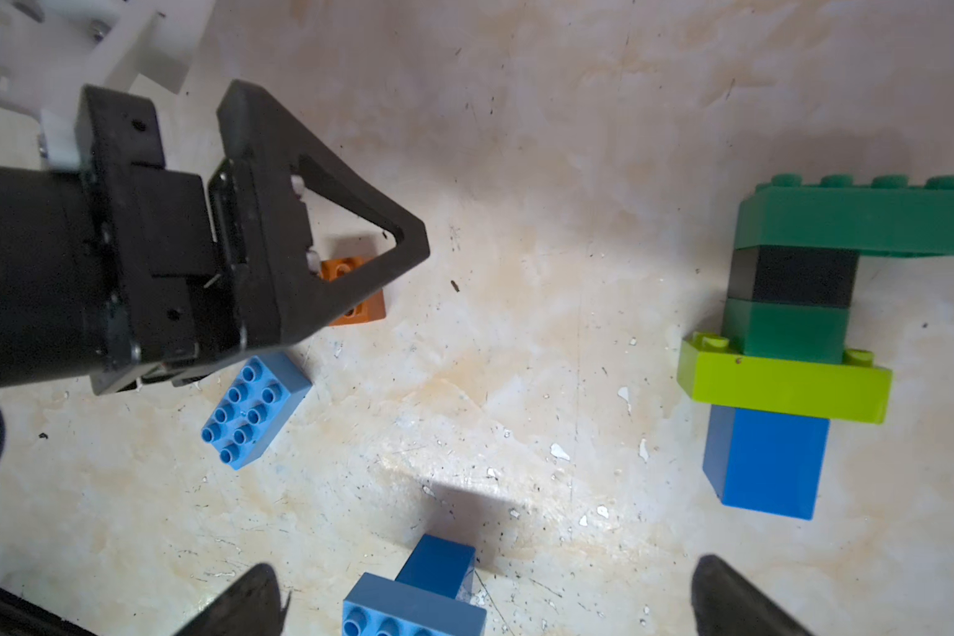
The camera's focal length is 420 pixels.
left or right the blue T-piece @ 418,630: left
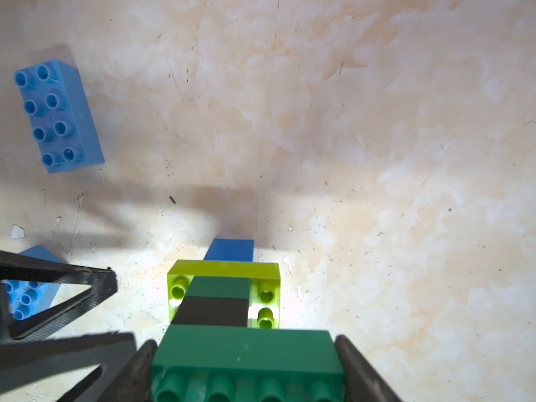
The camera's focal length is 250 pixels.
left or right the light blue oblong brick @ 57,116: left
